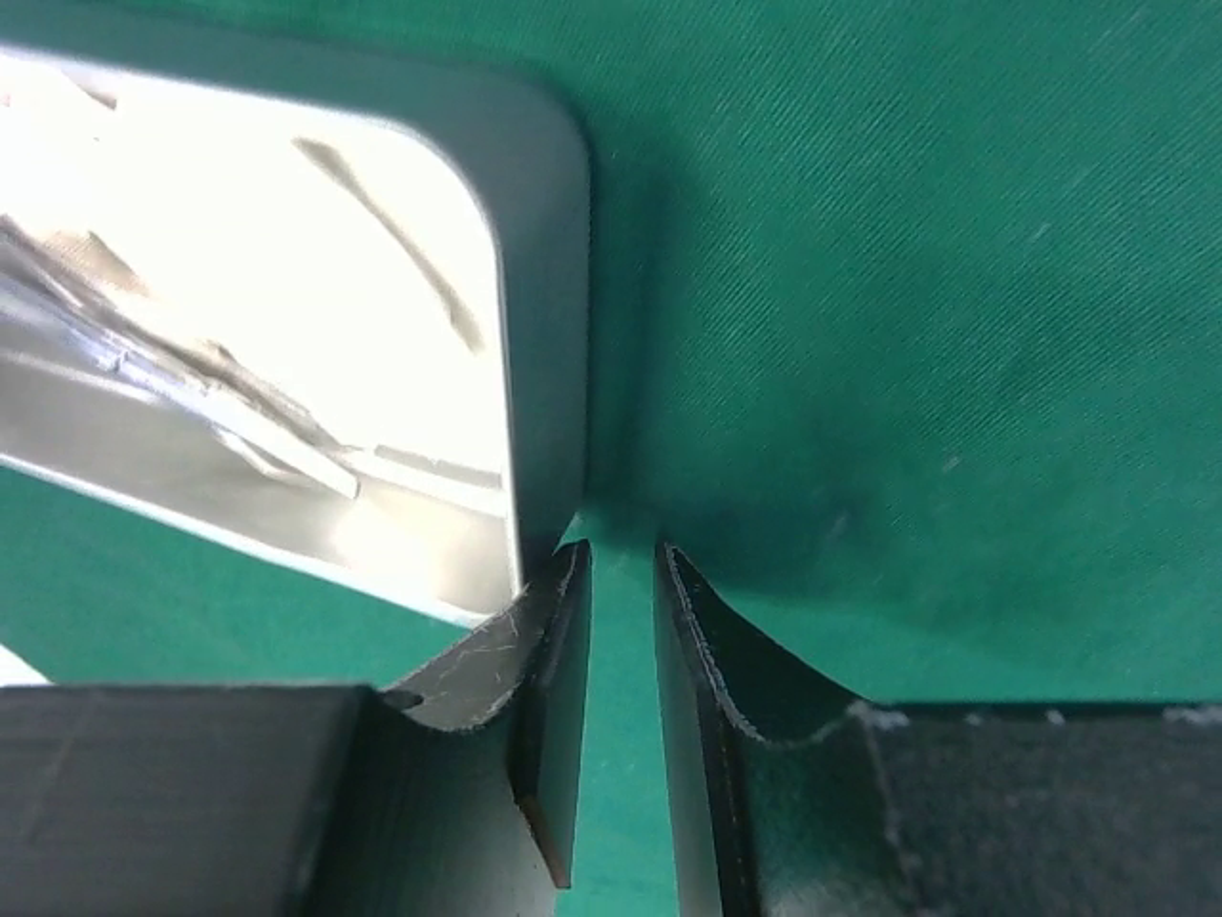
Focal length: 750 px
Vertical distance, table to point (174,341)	0 millimetres
